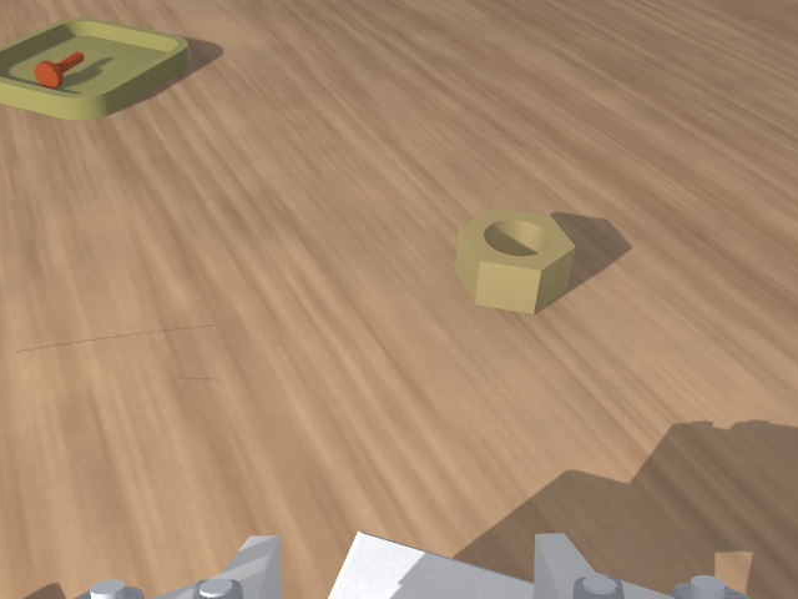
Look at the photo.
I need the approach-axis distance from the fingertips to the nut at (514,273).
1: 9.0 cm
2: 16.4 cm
2
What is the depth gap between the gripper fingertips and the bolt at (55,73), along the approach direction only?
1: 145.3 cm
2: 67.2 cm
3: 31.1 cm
3
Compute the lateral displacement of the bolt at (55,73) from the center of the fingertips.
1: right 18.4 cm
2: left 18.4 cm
2
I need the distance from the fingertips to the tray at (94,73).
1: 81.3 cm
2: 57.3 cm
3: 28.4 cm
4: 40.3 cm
4
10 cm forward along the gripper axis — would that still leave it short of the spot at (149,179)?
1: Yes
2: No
1
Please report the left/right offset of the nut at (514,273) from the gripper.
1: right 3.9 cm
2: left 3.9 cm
1
